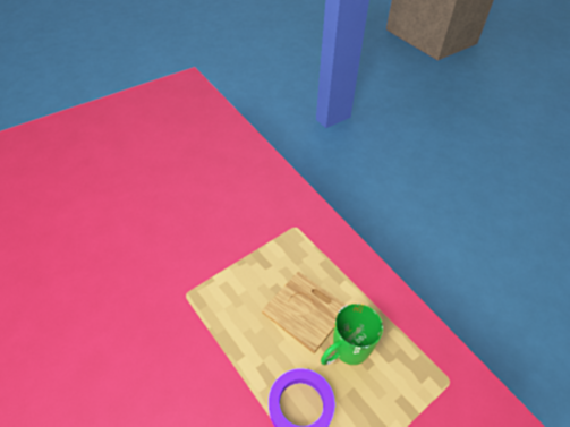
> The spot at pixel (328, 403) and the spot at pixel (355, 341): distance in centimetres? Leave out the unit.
13.4
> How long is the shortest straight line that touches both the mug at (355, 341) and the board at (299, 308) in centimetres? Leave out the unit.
1.1
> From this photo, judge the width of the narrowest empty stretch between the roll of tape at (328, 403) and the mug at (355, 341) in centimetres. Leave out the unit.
1.7
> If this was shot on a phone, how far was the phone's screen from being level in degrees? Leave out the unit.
40
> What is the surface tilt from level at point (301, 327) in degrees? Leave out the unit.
0
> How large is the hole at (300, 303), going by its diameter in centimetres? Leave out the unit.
4.9
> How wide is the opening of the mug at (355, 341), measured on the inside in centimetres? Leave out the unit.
7.9
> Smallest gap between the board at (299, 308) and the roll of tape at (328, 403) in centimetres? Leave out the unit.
4.0
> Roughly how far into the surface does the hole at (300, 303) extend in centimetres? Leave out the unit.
0.4
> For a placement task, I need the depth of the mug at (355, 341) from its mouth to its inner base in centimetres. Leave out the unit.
9.4
